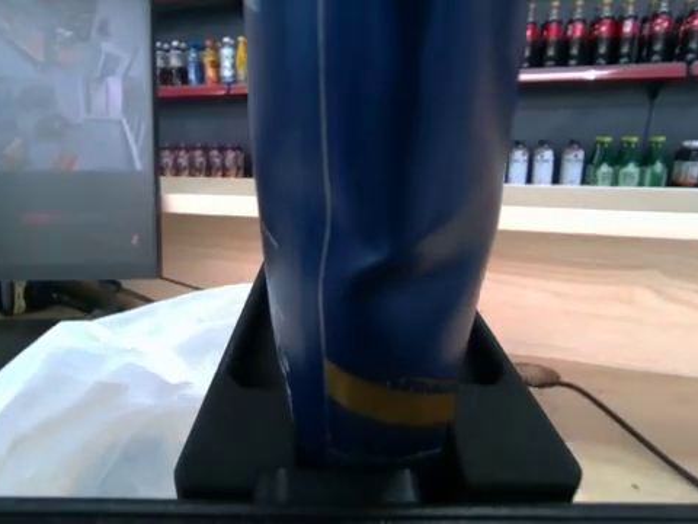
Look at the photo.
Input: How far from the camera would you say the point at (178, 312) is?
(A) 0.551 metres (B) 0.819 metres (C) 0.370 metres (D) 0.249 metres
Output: (D) 0.249 metres
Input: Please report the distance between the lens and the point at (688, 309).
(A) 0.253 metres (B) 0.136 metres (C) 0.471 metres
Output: (C) 0.471 metres
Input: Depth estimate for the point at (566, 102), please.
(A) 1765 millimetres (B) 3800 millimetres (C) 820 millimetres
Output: (A) 1765 millimetres
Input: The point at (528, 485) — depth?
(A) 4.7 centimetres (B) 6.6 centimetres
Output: (B) 6.6 centimetres
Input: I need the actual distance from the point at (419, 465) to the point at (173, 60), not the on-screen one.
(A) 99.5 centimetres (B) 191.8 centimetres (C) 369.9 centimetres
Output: (B) 191.8 centimetres
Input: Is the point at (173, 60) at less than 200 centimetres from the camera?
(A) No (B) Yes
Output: (B) Yes
